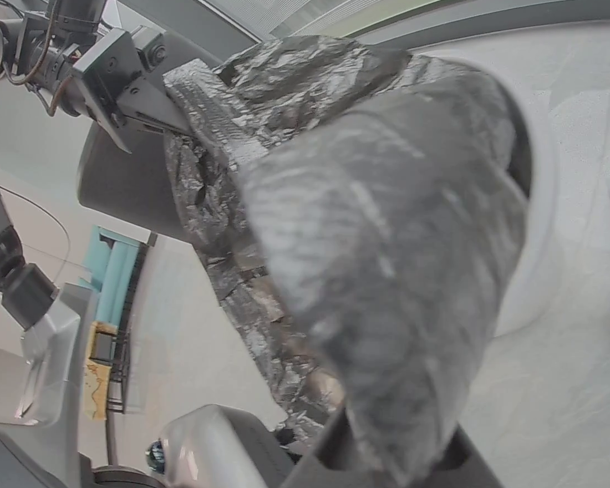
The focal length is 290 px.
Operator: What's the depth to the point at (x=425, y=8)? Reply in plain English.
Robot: The camera is separated from the point at (x=425, y=8) by 48 cm.
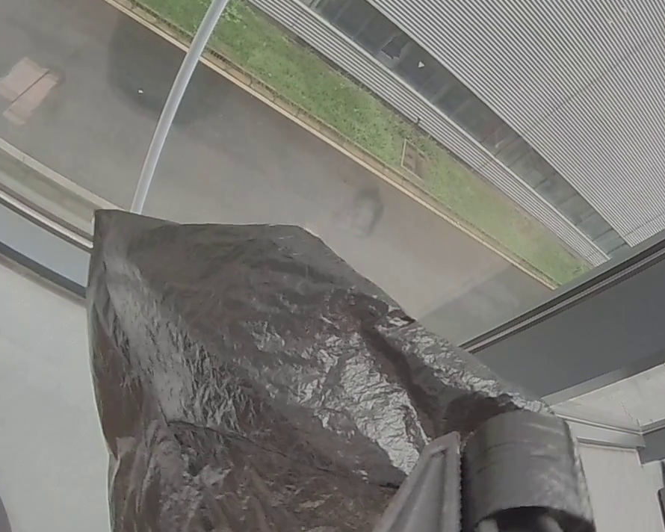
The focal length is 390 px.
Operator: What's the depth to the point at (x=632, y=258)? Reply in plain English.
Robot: The camera is separated from the point at (x=632, y=258) by 49 cm.
